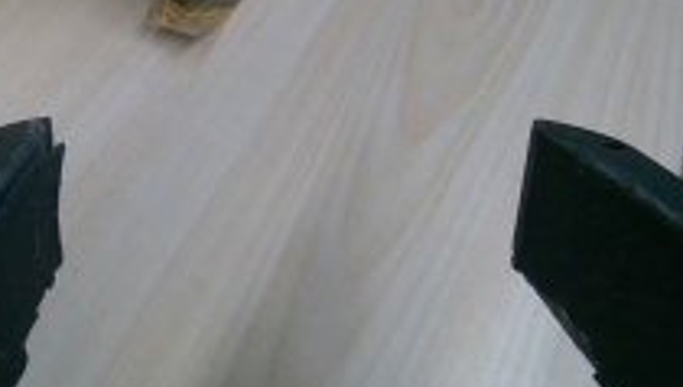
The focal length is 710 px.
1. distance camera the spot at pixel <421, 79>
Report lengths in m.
0.203
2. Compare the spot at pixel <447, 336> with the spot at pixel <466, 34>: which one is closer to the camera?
spot at pixel <447, 336>
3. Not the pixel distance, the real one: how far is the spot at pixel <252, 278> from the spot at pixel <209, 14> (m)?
0.079
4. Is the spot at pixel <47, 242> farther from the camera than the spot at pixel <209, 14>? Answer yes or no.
no
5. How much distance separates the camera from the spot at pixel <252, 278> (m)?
0.165
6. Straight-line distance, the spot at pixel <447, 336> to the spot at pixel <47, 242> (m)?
0.105
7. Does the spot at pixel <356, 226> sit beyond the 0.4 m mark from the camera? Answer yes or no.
no
